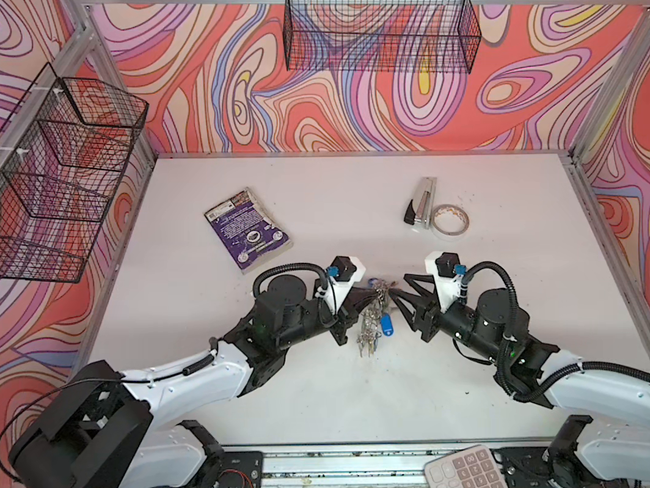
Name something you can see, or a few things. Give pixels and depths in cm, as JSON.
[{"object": "silver black stapler", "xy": [419, 211], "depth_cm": 109.1}, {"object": "clear tape roll", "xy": [449, 219], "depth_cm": 109.7}]
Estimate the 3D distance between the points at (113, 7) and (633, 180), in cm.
122.5
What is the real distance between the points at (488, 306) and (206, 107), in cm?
86.3
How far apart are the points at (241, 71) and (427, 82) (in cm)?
46.4
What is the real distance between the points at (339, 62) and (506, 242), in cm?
58.7
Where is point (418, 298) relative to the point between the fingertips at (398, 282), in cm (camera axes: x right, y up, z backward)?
2.6, -1.2, 7.2
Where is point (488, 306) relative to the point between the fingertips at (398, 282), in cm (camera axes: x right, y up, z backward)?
11.1, -0.3, 15.8
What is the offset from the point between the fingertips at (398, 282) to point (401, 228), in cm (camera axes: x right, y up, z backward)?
4.0, 7.7, -29.2
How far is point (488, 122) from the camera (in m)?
1.23
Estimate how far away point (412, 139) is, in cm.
125.9
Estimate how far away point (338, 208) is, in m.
1.12
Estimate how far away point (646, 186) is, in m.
1.01
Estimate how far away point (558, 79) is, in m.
1.12
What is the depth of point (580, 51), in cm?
105.4
